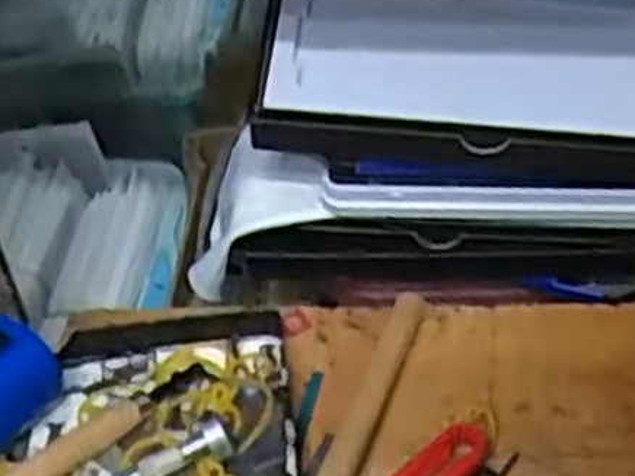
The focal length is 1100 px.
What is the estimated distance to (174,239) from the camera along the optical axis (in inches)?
24.28

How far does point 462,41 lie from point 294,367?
0.150m

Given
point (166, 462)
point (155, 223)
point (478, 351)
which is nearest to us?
point (166, 462)

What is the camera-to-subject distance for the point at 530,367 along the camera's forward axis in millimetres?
419

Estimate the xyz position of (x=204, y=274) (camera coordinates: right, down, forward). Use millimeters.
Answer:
(-47, 15, 472)

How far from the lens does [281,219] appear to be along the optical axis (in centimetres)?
44.9

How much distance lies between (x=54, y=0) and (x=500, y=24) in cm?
35.4

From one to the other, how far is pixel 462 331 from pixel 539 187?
0.065 metres

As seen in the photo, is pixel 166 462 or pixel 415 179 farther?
pixel 415 179

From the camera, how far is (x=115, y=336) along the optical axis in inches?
17.16

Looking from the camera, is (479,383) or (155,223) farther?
(155,223)

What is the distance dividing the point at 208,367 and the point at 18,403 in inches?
2.71

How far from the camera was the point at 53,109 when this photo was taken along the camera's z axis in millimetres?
718

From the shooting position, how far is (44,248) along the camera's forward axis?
61.7 centimetres

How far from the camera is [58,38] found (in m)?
0.698

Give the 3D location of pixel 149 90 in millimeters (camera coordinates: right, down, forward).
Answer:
(-104, -93, 708)

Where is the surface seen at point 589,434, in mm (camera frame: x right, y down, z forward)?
(98, 71, 394)

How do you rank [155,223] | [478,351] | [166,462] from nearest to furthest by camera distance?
[166,462], [478,351], [155,223]

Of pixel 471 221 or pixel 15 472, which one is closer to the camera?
pixel 15 472

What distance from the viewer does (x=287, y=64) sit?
1.443ft

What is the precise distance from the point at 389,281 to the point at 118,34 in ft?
0.958

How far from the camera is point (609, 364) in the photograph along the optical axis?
0.415m
